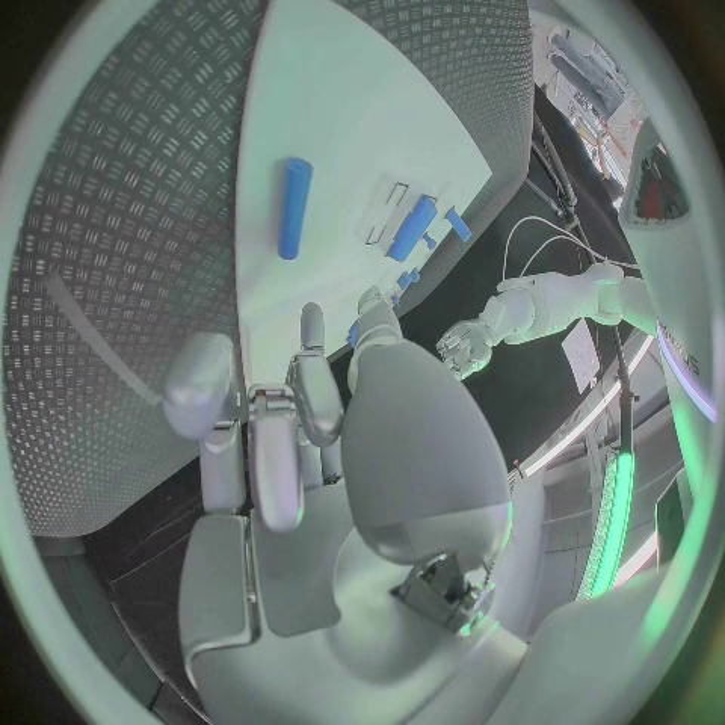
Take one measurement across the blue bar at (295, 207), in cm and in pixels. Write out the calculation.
Physical span ≈ 5.0 cm
Edges: (290, 259), (300, 158)
Span in the image = √((300 - 290)² + (259 - 158)²) = 101 px
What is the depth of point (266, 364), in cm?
24.9
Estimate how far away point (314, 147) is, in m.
0.087
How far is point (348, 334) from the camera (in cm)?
40.5
